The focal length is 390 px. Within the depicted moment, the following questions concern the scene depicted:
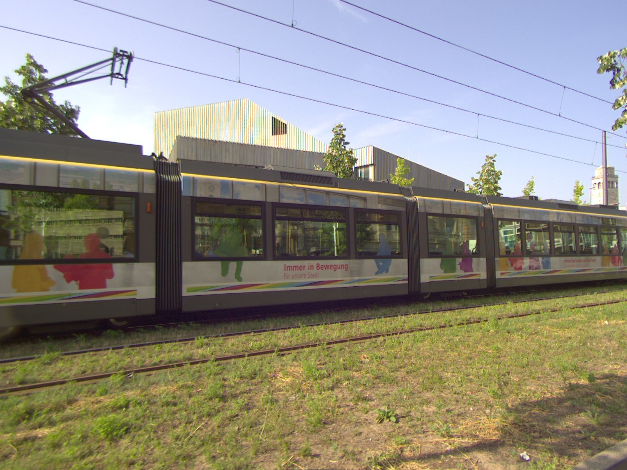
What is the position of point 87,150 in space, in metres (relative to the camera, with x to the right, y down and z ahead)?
(-4.20, -1.51, 7.21)

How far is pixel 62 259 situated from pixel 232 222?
313 cm

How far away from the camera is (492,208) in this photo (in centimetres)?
1289

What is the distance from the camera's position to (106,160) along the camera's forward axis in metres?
7.33

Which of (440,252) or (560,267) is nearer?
(440,252)

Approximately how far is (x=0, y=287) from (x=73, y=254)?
1.10m

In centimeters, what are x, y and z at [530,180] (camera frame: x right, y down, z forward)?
(2089, -503, 3704)

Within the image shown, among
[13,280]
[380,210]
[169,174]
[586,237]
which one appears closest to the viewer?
[13,280]

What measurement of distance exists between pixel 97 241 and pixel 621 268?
67.9ft

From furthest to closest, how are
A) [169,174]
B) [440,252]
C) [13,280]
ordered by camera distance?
[440,252]
[169,174]
[13,280]

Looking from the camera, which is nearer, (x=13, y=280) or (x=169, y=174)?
(x=13, y=280)

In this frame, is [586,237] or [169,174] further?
[586,237]

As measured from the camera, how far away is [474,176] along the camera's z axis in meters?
21.0

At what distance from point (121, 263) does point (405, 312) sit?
616 cm

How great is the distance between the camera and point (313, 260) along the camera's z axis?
9245 mm

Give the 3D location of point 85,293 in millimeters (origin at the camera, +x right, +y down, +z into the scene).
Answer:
(-4022, 989, 6832)

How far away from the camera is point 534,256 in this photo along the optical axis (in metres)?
13.9

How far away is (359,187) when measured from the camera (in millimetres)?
10282

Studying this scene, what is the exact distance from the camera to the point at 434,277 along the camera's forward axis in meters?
11.4

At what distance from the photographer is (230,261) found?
8.23 m

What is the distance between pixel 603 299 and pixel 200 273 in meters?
11.0

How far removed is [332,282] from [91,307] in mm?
5131

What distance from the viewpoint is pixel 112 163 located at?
23.8ft
